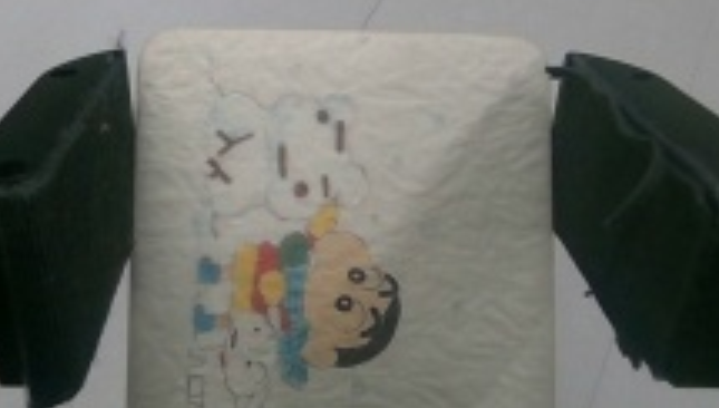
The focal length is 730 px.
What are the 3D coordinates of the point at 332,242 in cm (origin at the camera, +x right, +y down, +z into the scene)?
(-0.4, 0.5, 8.9)

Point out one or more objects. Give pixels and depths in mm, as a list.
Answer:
- small white cartoon-printed packet (346, 239): 89 mm

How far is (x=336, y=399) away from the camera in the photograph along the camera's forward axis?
0.09 metres

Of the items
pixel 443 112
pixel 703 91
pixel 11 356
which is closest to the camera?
pixel 11 356

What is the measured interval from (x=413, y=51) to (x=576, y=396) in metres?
0.11

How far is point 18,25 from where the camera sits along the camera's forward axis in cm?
19.2

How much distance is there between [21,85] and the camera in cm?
18.4

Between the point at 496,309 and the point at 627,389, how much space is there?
101 mm

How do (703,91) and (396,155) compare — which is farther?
(703,91)

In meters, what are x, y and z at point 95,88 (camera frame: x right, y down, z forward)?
(-0.031, -0.014, 0.083)

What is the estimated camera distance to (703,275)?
0.242 feet

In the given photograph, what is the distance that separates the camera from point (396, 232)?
0.296 ft

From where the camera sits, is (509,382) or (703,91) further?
(703,91)

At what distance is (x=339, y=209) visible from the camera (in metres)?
0.09

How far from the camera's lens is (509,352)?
92 millimetres

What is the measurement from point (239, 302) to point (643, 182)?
1.87 inches

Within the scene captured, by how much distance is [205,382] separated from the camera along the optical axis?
0.09 meters
